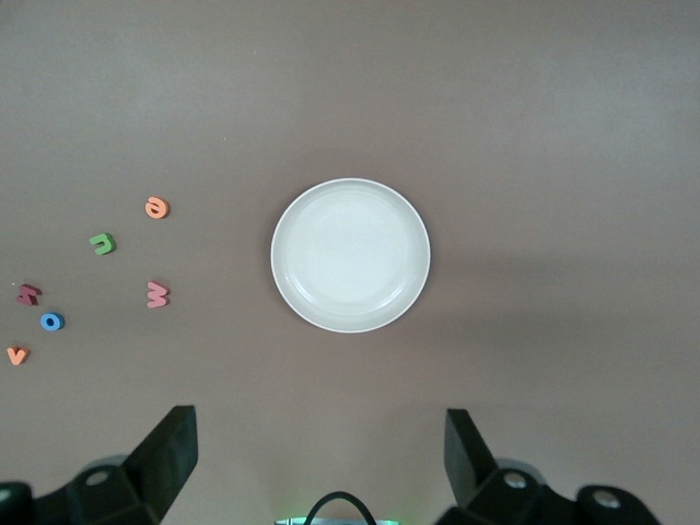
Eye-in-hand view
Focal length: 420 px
camera depth of the beige plate near (350, 255): 54.8 centimetres
the point at (388, 405) depth from viewpoint: 60.7 centimetres
camera-to-point at (120, 496) distance: 10.0 centimetres
the point at (393, 290) range from camera: 55.7 centimetres
depth to the point at (561, 55): 49.7 centimetres
distance camera to the point at (604, 184): 53.5 centimetres
